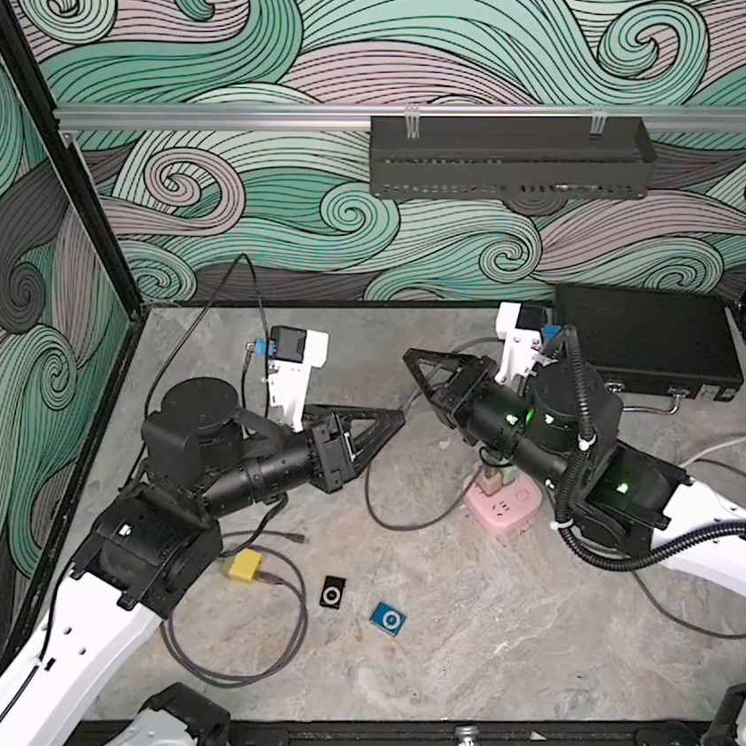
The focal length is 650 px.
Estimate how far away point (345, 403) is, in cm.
109.7
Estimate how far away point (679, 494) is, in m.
0.520
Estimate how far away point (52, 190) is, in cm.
100.9
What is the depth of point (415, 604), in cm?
87.3
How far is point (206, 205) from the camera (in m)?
1.108
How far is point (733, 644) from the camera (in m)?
0.843
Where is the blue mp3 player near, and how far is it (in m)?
(387, 618), 0.852 m
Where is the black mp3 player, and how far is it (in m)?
(332, 594), 0.873 m
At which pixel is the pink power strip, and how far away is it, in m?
(505, 512), 0.931 m
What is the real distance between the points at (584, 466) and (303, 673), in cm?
51.0
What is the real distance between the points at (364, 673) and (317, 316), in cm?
63.9
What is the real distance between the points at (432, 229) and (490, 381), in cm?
60.2
